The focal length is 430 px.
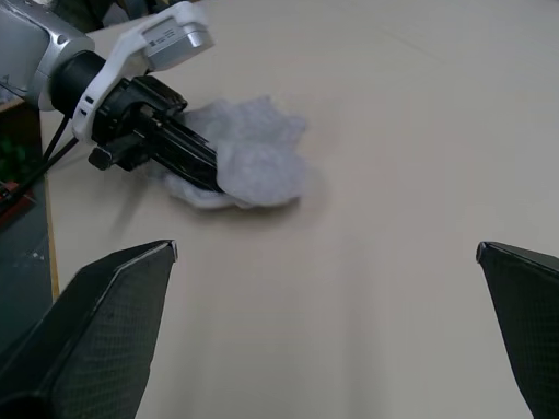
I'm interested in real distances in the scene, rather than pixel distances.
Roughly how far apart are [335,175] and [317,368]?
139 millimetres

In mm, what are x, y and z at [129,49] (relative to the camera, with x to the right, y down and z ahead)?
(-101, -108, 296)

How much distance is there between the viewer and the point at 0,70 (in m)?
0.305

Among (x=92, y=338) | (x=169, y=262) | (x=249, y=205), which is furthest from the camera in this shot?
(x=249, y=205)

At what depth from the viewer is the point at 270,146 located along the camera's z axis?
31.8 cm

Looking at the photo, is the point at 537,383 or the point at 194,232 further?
the point at 194,232

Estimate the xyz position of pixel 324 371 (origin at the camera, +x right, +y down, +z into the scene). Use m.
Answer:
(0.021, 0.077, 0.203)

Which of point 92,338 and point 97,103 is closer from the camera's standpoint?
point 92,338

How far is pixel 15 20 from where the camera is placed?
0.964ft

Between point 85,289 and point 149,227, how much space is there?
0.807ft

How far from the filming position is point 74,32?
314mm

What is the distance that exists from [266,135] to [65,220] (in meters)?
0.169

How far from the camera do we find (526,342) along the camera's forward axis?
0.259 ft

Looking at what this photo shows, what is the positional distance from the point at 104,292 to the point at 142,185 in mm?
291

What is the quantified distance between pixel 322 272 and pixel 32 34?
0.252 m

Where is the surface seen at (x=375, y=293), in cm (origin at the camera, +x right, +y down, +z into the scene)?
(5.2, 4.5, 22.7)

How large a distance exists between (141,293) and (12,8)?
30.2 centimetres

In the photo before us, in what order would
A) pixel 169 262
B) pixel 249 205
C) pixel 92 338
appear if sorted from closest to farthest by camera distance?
pixel 92 338, pixel 169 262, pixel 249 205

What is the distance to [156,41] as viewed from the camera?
304 millimetres

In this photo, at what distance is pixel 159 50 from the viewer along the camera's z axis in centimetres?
30.8

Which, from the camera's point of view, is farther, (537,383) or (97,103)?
(97,103)

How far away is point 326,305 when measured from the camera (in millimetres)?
230

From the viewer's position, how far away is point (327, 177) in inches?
11.77
